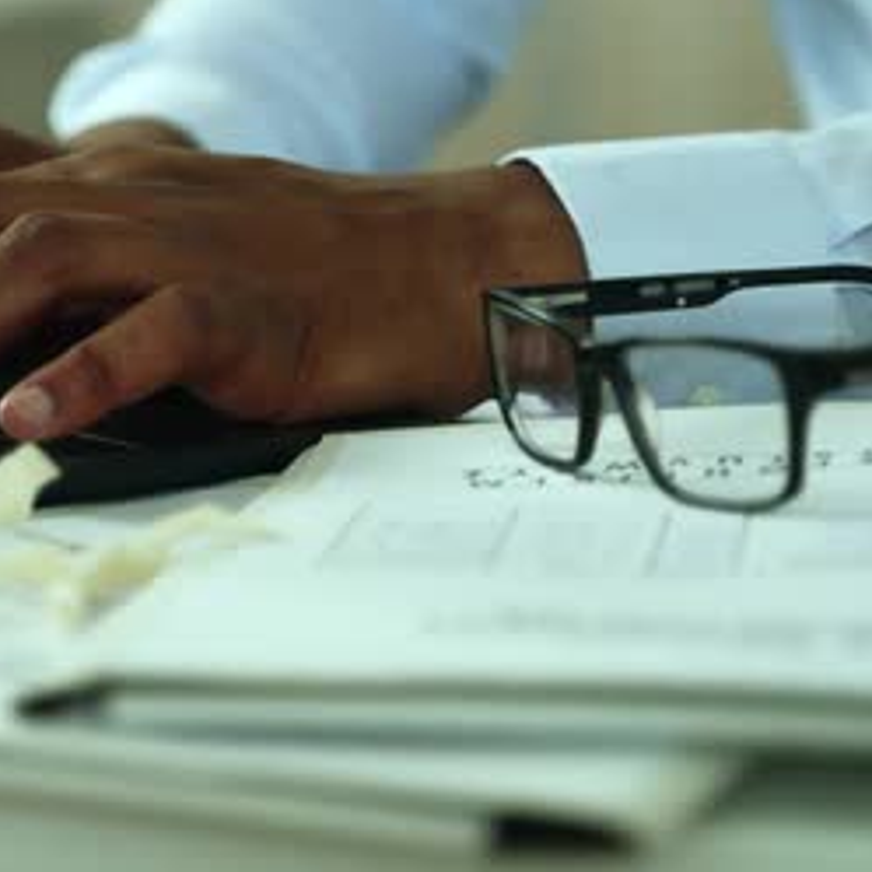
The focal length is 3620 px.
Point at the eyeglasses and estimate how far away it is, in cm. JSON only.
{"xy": [737, 379], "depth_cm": 74.8}
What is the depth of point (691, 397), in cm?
79.3
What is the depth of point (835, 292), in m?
0.83
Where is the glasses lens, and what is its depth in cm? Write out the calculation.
Position in the image: (709, 421)
Edge pixels: (642, 344), (779, 495)
Span in pixels = √((779 − 642)² + (495 − 344)²) = 204 px
Actual span ≈ 4.3 cm
Distance = focal length × actual span / span in pixels = 3620 × 4.3 / 204 = 76.3 cm
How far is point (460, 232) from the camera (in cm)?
87.9
